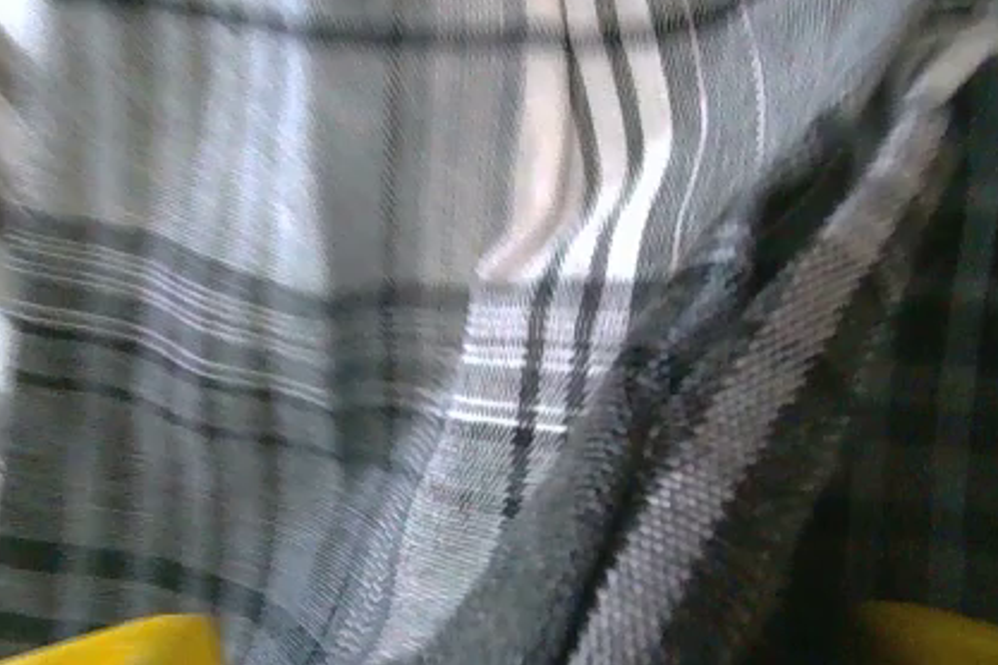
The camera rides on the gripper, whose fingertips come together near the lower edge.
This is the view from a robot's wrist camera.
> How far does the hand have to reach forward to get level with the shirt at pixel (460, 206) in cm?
3.6 cm
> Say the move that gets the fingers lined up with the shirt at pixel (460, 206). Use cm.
0.8 cm left, then 3.4 cm up
